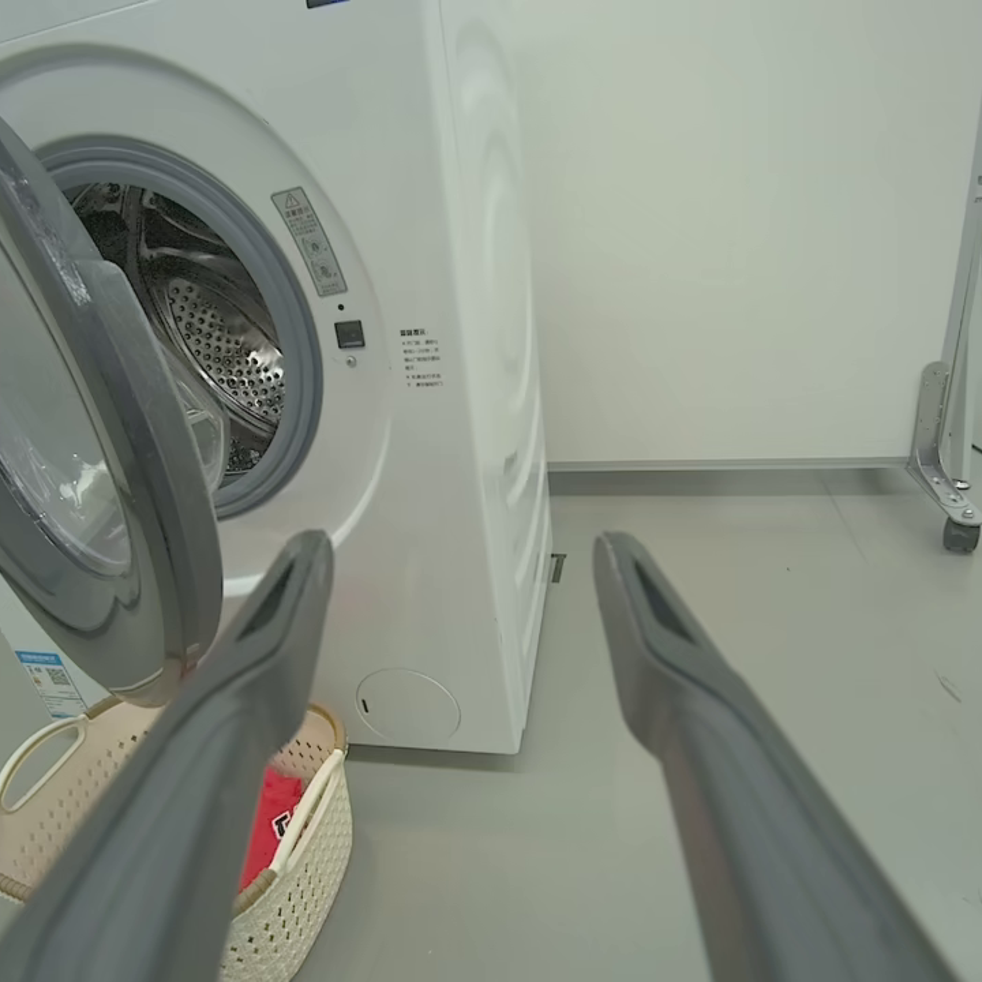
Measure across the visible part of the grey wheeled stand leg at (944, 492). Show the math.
Actual size ≈ 26.1 cm
Edge pixels: (920, 388), (959, 552)
Size in pixels = √((959 - 920)² + (552 - 388)²) = 169 px
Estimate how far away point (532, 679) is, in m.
0.853
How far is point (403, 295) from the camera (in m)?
0.502
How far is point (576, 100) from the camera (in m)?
0.937
